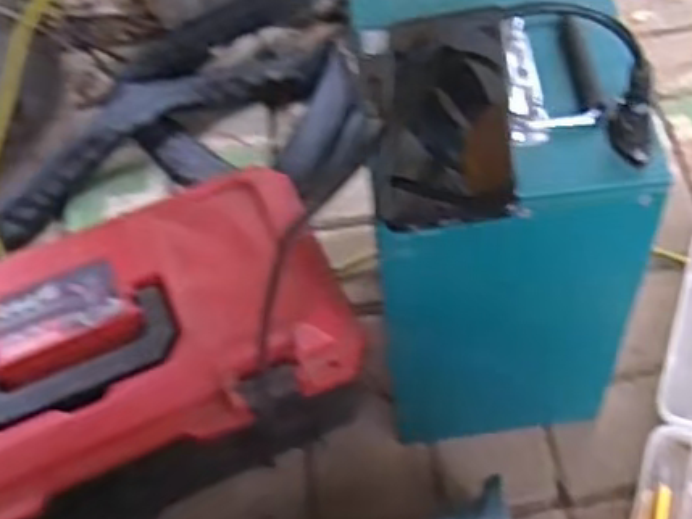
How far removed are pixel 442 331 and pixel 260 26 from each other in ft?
1.762

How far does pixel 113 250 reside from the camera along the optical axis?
0.713 m

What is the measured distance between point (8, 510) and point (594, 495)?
0.423 metres

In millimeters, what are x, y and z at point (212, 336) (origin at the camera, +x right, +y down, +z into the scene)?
(-88, 52, 674)

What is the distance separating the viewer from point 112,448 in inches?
26.07

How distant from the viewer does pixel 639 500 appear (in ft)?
2.411

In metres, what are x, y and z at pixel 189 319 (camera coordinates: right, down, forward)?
(-0.104, 0.041, 0.681)

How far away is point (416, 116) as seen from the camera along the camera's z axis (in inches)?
36.85

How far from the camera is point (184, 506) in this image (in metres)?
0.791

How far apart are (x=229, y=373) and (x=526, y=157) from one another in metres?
0.251

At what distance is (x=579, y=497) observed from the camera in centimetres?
75.9

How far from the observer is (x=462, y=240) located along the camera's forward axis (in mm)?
577

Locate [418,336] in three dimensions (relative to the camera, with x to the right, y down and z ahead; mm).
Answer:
(51, 52, 658)

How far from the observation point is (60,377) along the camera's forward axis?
2.211 feet

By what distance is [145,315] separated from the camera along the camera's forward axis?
2.249 ft

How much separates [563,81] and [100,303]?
349 millimetres
